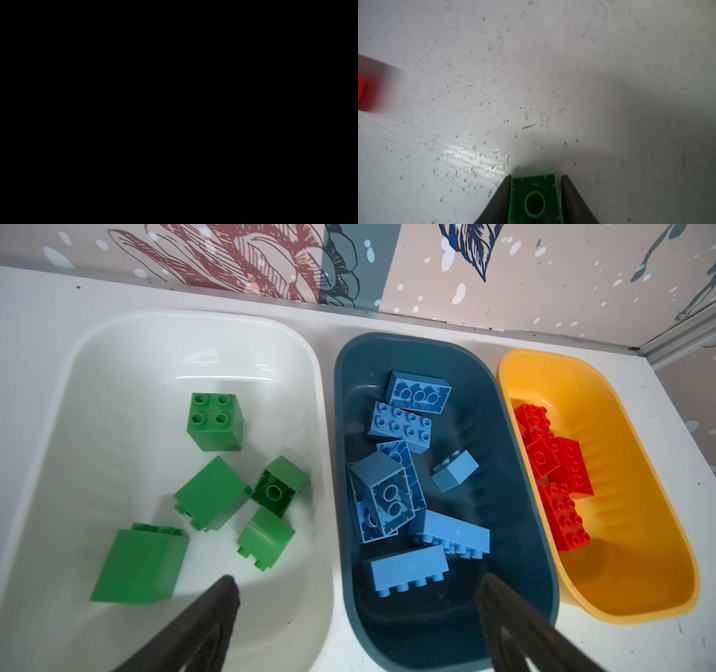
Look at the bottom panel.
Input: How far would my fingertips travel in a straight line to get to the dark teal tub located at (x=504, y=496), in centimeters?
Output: Around 19.0 centimeters, I'd say.
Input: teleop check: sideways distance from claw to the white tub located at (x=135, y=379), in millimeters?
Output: Around 173 millimeters left.
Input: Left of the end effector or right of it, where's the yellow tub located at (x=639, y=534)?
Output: Right, as far as I can tell.
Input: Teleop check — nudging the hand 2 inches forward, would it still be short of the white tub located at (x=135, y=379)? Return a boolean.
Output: True
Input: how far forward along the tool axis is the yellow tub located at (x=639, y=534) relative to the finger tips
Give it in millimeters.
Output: Approximately 129 millimeters.
